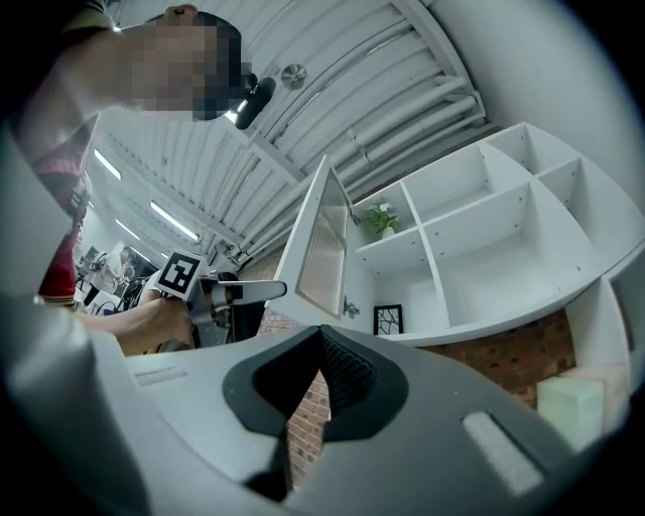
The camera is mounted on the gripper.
Question: depth from camera for point <403, 179>
Answer: The distance from the camera to point <403, 179> is 0.61 meters.

Question: Determine whether point <239, 154> is located at a distance greater than 3.2 meters from the camera.
Answer: Nope.

Question: What's the depth to point <257, 199>?
Answer: From where the picture was taken, point <257, 199> is about 2.03 meters away.

Question: Between point <359, 284> and point <362, 367>, which is nearer the lens?
Answer: The nearer to the camera, of point <362, 367> and point <359, 284>, is point <362, 367>.

Question: What distance separates point <403, 179> from point <359, 284>?
Answer: Taking depth into account, point <403, 179> and point <359, 284> are 0.52 meters apart.

